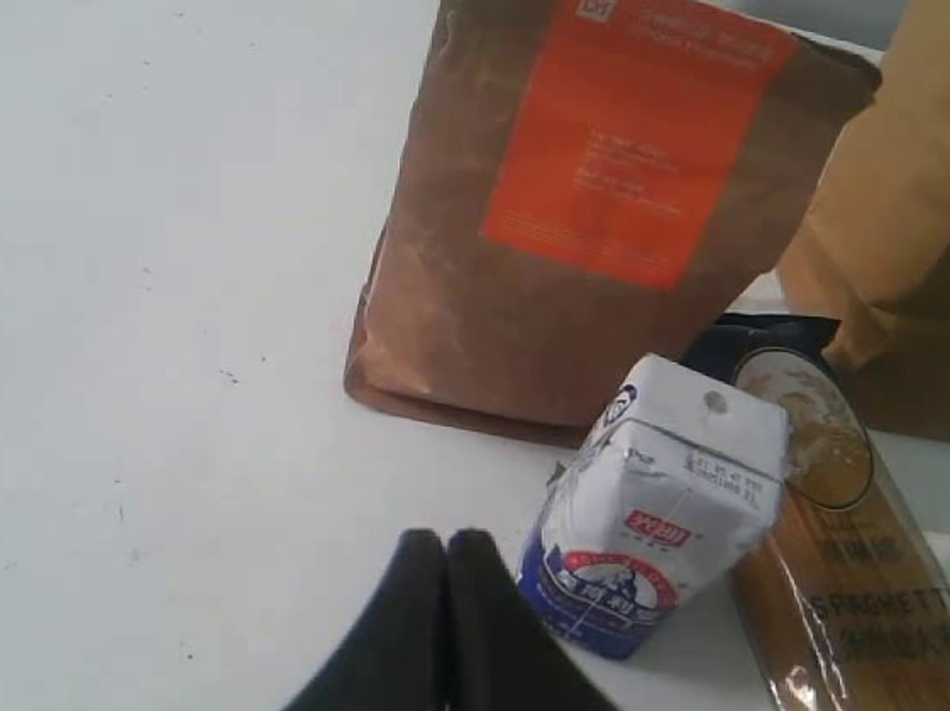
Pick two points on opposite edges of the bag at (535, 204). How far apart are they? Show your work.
True span ≈ 12.1 cm
Edge pixels: (401, 168), (770, 268)
Span in the image = √((770 − 401)² + (268 − 168)²) = 382 px
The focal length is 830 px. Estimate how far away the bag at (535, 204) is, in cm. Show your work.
Depth = focal length × true span / span in the image = 830 × 12.1 / 382 = 26.3 cm
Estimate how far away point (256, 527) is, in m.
0.283
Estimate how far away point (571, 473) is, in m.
0.257
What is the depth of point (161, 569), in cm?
26.7
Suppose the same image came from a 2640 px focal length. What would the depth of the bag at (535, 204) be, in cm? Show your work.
Depth = focal length × true span / span in the image = 2640 × 12.1 / 382 = 83.6 cm
